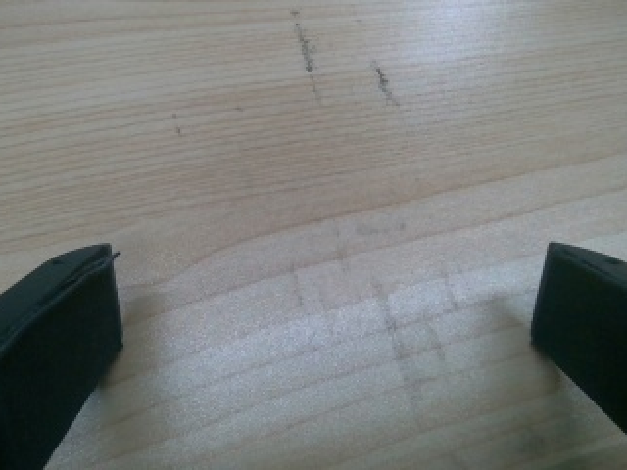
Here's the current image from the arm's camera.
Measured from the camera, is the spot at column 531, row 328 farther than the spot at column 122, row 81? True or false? false
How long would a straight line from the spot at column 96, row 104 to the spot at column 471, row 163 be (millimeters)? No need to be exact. 112 millimeters
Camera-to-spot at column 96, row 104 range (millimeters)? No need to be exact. 125 millimeters
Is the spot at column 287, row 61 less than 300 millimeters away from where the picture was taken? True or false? true
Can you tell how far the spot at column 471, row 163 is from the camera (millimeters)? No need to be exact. 124 millimeters
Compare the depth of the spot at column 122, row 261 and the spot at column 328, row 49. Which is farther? the spot at column 328, row 49
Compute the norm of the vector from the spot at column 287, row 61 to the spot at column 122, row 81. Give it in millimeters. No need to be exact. 52 millimeters
